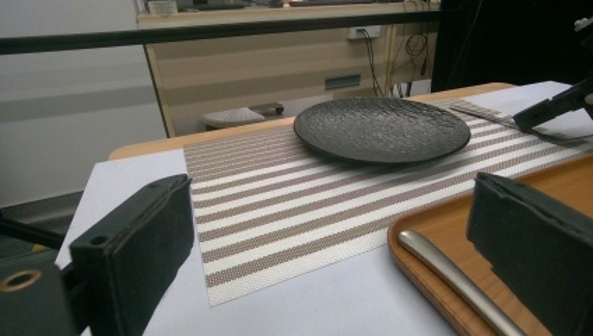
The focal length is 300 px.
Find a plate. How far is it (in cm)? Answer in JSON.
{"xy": [381, 129], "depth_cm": 39.0}
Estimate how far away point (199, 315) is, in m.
0.176
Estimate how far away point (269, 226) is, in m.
0.244
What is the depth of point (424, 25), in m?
1.602
